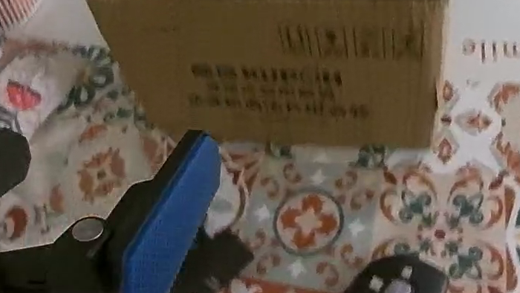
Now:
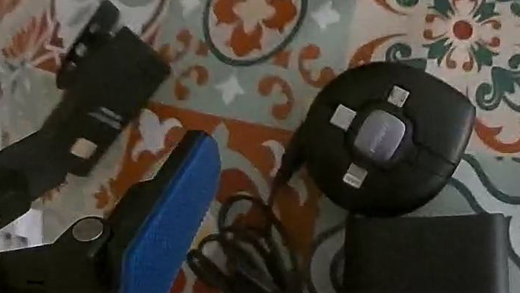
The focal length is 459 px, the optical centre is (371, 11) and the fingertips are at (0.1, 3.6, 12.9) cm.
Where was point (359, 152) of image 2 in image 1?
out of view
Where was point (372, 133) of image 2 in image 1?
[393, 291]
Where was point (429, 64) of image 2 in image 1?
[421, 254]
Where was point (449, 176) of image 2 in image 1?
out of view
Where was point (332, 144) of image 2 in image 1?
out of view
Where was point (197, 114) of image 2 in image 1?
[274, 283]
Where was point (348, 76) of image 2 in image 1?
[374, 263]
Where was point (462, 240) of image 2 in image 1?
out of view
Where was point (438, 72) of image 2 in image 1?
[426, 258]
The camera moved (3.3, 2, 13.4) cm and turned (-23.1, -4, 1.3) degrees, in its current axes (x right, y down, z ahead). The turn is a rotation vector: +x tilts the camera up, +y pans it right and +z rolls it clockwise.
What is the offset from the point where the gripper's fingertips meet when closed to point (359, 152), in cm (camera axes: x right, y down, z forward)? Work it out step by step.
In image 1: out of view, so can't triangulate
Depth by eye ≈ 14.3 cm
Right of the camera = (x − centre x) × depth ÷ focal length = (359 − 371) × 14.3 ÷ 459 = -0.4 cm
Down from the camera = (y − centre y) × depth ÷ focal length = (152 − 11) × 14.3 ÷ 459 = 4.4 cm
From the fingertips = (right, down, depth) − fingertips = (-0.4, 4.4, 14.3) − (0.1, 3.6, 12.9) = (-0.5, 0.8, 1.4) cm
Would closing now pinch that exact spot? maybe
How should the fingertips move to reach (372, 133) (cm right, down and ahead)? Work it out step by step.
In image 1: (393, 291)
Lens distortion: too large to triangulate
Depth by eye ≈ 14.5 cm
Right of the camera = (x − centre x) × depth ÷ focal length = (372 − 371) × 14.5 ÷ 459 = 0.0 cm
Down from the camera = (y − centre y) × depth ÷ focal length = (133 − 11) × 14.5 ÷ 459 = 3.9 cm
From the fingertips = (right, down, depth) − fingertips = (0.0, 3.9, 14.5) − (0.1, 3.6, 12.9) = (-0.1, 0.3, 1.6) cm
Would closing now pinch that exact spot? maybe
